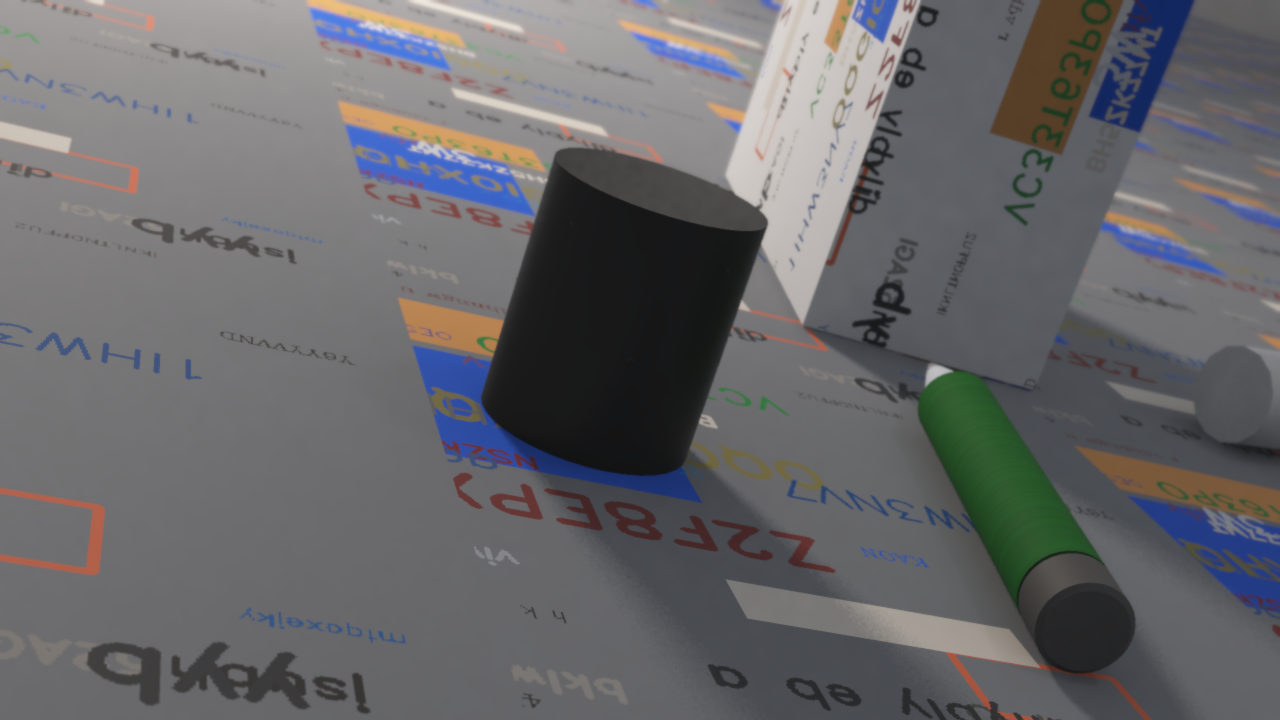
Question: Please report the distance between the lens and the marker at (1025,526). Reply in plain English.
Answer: Its depth is about 0.296 meters.

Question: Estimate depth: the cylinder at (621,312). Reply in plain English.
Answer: Around 0.287 meters.

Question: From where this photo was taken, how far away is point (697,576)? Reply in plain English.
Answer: I'd estimate 0.269 meters.

